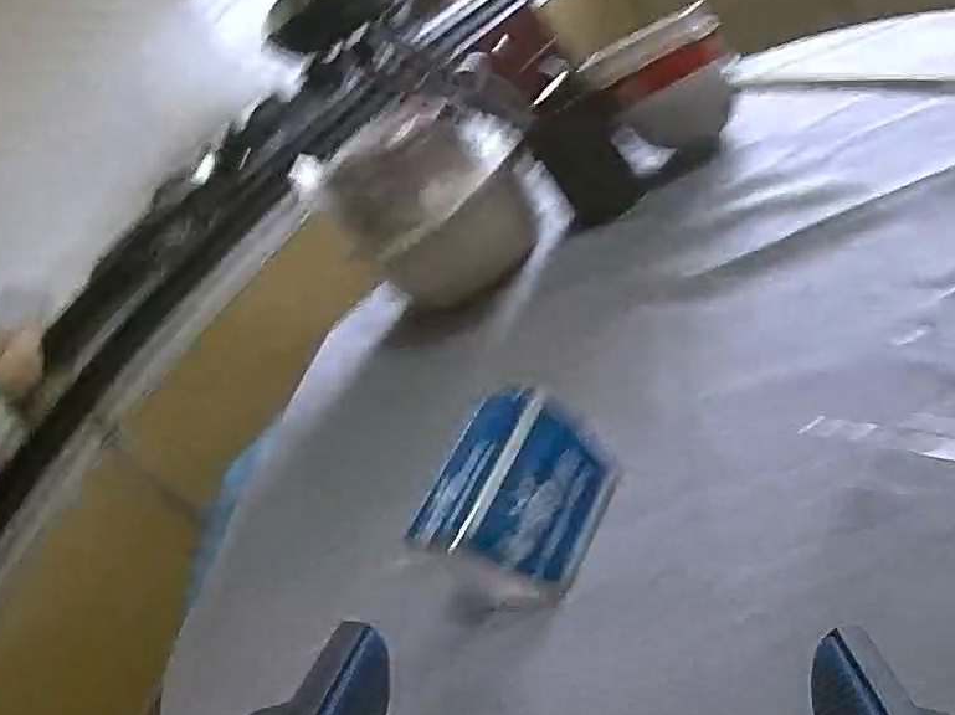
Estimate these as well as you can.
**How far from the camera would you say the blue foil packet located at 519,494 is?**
34.2 cm

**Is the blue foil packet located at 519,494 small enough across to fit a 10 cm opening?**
Yes

